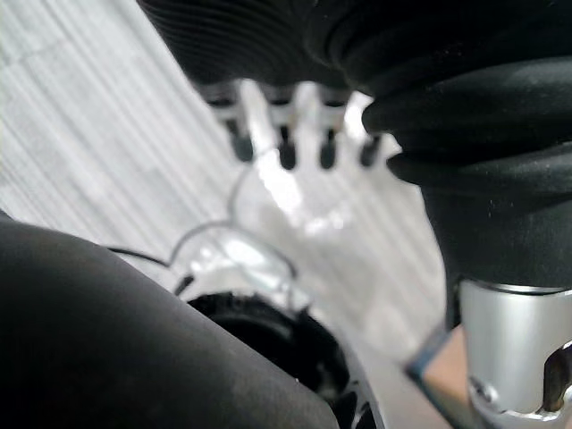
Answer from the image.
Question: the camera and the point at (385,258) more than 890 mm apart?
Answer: nope

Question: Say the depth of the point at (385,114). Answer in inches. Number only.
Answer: 2.6

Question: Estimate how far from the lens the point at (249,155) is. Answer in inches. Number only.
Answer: 7.6

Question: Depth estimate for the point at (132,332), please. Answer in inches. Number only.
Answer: 2.6

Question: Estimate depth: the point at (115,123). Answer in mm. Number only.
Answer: 514

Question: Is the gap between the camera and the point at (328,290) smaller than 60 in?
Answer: yep

